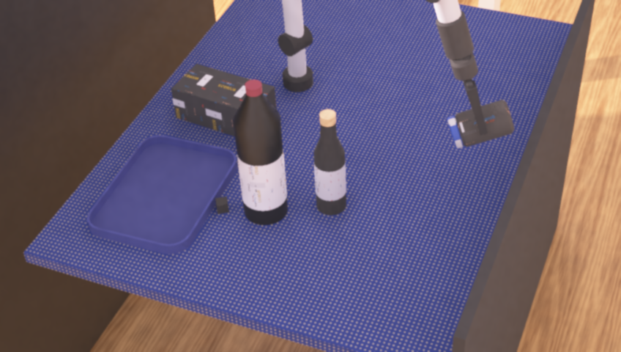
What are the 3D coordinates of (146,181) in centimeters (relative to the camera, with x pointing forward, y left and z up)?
(208.7, 34.0, -1.1)

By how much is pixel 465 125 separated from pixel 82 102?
0.932 metres

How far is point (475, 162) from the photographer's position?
6.856ft

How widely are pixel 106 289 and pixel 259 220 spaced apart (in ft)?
2.733

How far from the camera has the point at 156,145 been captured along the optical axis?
2171 millimetres

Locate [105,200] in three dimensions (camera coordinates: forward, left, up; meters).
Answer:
(2.044, 0.415, -0.050)

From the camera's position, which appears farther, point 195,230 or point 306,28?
point 306,28

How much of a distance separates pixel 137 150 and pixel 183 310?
0.731 meters

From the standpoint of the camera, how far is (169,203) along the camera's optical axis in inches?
80.09

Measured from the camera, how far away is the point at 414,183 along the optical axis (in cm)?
205.0

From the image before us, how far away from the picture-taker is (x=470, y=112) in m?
1.909

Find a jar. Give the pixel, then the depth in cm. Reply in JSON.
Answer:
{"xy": [493, 122], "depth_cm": 189.0}

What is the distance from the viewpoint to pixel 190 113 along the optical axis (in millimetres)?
2208

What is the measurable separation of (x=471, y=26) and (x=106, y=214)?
3.327ft

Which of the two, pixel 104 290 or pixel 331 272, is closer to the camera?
pixel 331 272

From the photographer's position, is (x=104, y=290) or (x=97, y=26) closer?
(x=97, y=26)

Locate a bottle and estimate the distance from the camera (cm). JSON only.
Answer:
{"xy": [329, 167], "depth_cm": 190.7}

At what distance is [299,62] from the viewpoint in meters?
2.252

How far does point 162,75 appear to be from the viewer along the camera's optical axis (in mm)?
2674
